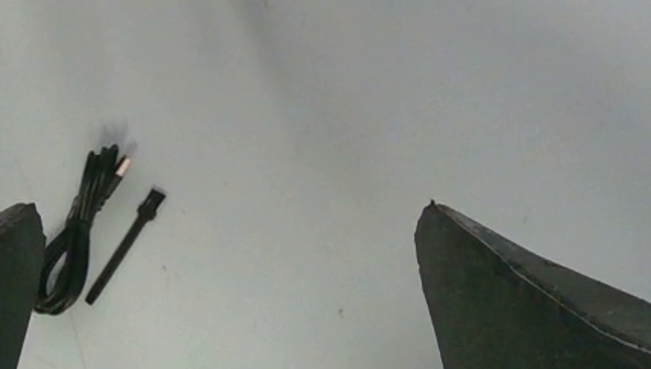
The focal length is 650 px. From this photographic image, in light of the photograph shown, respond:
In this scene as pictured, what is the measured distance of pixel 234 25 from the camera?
43.0 centimetres

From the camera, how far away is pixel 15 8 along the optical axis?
47.7 centimetres

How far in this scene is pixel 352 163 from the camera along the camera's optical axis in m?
0.382

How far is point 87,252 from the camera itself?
15.48 inches

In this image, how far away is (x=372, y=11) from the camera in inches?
16.22

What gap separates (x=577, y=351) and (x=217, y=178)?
0.323 meters

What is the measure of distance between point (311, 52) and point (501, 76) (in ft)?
0.370

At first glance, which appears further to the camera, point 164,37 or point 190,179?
point 164,37

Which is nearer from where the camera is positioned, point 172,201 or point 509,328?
point 509,328

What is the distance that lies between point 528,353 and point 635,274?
263mm

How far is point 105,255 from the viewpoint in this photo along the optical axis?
0.392 meters

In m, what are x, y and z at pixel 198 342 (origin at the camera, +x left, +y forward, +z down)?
(0.073, 0.365, 0.088)

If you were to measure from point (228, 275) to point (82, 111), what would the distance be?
0.162m

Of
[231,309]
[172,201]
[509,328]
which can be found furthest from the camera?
[172,201]

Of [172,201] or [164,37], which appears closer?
[172,201]

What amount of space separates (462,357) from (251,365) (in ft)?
0.804

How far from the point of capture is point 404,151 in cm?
37.8

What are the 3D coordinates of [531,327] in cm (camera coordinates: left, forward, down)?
(-2.9, 10.1, 2.0)

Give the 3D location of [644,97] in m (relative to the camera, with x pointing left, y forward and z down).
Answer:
(-0.163, 0.363, -0.046)

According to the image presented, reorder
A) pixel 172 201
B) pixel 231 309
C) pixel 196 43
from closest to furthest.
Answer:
pixel 231 309 < pixel 172 201 < pixel 196 43

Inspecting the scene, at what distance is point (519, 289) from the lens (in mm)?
104

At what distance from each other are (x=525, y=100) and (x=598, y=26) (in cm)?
5.9

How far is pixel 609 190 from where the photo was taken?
0.351 m
